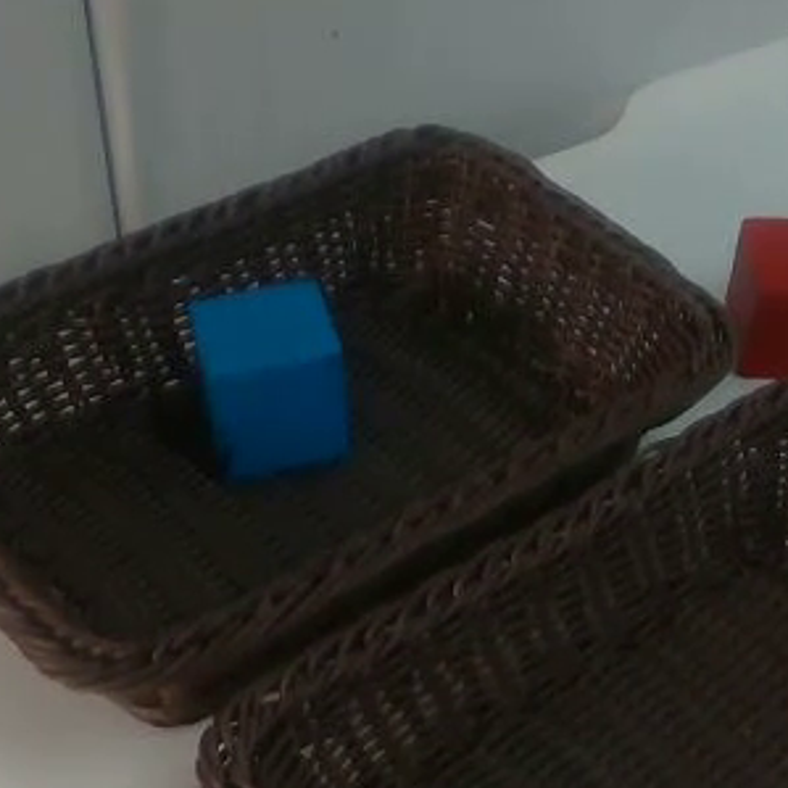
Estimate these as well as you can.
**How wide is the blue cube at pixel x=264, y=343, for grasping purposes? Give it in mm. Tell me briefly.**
The breadth of the blue cube at pixel x=264, y=343 is about 51 mm.

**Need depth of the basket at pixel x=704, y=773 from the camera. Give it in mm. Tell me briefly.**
From the lens, the basket at pixel x=704, y=773 is about 533 mm away.

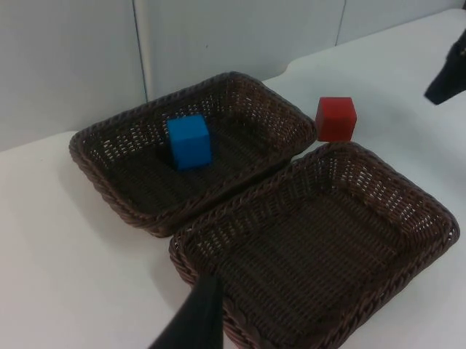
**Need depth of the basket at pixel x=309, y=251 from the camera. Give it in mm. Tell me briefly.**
From the lens, the basket at pixel x=309, y=251 is about 531 mm away.

